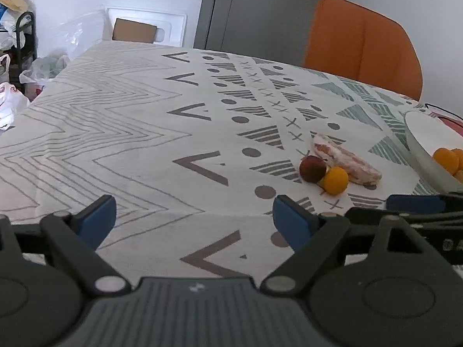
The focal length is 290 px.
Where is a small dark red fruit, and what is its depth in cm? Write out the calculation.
Location: (312, 168)
Edge pixels: (307, 181), (317, 156)
Apparent size = sqrt((317 - 307)^2 + (181 - 156)^2) = 27 px
Physical size ≈ 2.4 cm
Distance from the camera = focal length * physical size / apparent size = 290 * 2.4 / 27 = 25.8 cm
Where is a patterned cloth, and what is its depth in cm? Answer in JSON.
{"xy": [193, 138], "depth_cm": 26.9}
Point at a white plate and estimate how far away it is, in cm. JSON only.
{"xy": [428, 134], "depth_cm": 35.4}
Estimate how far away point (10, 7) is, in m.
1.265
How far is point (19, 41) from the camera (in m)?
1.352
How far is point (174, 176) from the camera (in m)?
0.223
